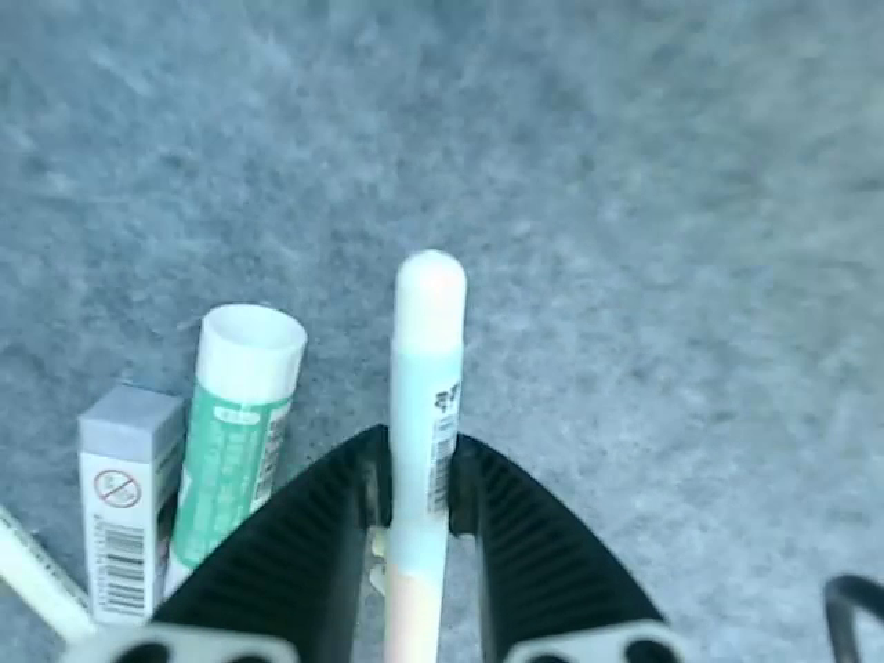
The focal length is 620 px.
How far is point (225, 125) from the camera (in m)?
0.117
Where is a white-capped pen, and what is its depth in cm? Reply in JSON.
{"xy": [427, 339], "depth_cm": 10.9}
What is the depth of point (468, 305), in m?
0.131
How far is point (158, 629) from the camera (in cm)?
7.5
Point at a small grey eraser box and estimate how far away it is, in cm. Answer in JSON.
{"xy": [125, 484], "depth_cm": 13.5}
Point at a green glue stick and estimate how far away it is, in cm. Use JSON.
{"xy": [238, 421], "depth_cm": 12.4}
